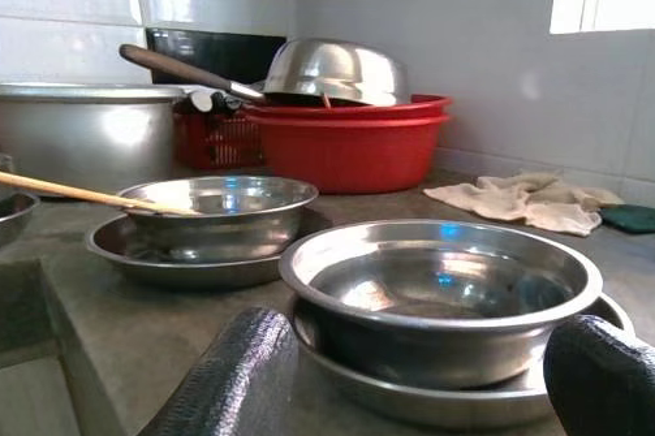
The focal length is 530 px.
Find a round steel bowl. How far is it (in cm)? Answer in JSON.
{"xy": [432, 303], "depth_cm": 31.9}
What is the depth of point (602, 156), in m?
0.63
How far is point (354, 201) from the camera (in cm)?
63.3
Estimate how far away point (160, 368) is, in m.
0.27
